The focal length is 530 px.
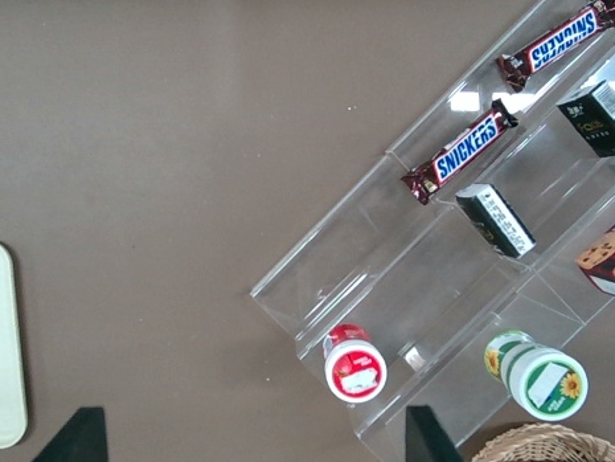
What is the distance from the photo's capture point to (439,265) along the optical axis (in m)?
0.624

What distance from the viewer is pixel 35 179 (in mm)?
605

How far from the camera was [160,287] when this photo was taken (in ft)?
2.034

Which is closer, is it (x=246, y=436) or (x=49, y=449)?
(x=49, y=449)

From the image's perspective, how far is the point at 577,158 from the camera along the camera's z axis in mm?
614

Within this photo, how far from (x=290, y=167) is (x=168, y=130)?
0.148 m

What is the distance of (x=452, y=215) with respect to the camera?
61.6 centimetres

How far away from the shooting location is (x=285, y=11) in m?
0.602

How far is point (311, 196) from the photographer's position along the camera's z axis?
620 millimetres

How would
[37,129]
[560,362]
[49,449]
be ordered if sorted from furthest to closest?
[37,129] > [560,362] > [49,449]

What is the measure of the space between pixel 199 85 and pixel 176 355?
0.321m

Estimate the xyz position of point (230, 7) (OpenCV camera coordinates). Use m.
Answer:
(-0.088, -0.255, 0.598)

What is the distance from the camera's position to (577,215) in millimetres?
597

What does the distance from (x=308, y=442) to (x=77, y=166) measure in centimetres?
43.0

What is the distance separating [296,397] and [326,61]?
0.401 meters

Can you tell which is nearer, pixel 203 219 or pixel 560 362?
pixel 560 362

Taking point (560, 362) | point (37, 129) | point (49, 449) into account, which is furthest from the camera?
point (37, 129)

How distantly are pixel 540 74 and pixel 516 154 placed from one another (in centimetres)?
9.1

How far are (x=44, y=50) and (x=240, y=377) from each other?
443mm

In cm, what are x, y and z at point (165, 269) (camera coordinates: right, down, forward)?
(-16.8, 4.6, 61.8)

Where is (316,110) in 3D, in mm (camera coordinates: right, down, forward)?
(11, -141, 613)

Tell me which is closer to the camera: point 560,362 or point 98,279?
point 560,362

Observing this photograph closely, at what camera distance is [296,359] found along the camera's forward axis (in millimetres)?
636
